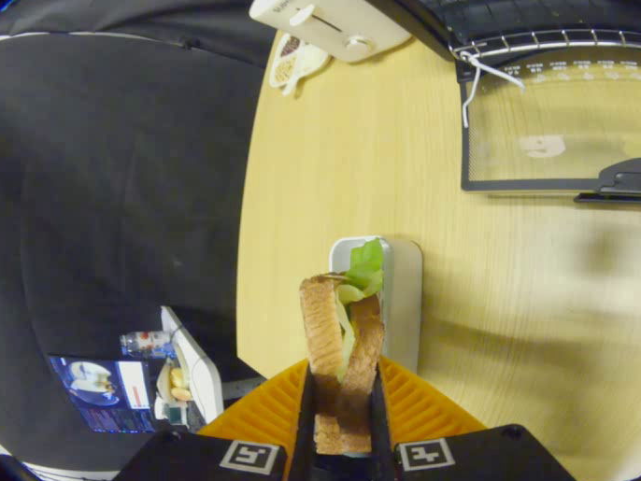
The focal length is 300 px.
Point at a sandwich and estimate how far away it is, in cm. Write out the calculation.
Pixel: (340, 359)
Endpoints: (307, 347), (382, 346)
Span in pixels = sqrt((382 - 307)^2 + (347 - 346)^2) = 75 px
True span: about 3.3 cm
Distance = focal length * true span / span in pixels = 300 * 3.3 / 75 = 13.2 cm
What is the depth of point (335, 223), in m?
0.351
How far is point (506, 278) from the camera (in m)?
0.214
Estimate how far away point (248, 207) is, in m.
0.511
